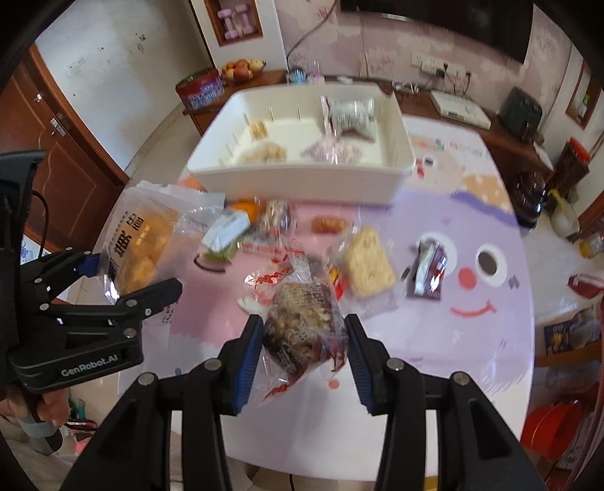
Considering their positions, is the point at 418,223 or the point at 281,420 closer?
the point at 281,420

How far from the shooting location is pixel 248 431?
0.22 metres

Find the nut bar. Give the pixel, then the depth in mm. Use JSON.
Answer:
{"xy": [302, 321], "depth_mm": 101}

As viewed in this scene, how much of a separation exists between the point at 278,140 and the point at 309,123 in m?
0.08

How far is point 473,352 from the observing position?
8.53 inches

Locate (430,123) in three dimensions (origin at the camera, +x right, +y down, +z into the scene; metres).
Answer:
(0.282, -0.303, 0.389)

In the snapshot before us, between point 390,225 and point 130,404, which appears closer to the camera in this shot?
point 130,404

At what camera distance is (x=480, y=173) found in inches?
12.65

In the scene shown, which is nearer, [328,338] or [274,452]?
[328,338]

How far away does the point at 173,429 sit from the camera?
0.717ft

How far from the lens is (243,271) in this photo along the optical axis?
0.996 feet

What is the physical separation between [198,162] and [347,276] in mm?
275

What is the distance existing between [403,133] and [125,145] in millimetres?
2230

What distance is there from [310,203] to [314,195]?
0.02m

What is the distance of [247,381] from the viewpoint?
0.264ft

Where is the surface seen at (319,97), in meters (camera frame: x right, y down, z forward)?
(0.032, -0.317, 0.368)

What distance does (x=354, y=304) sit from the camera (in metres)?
0.27

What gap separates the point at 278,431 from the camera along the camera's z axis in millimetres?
217
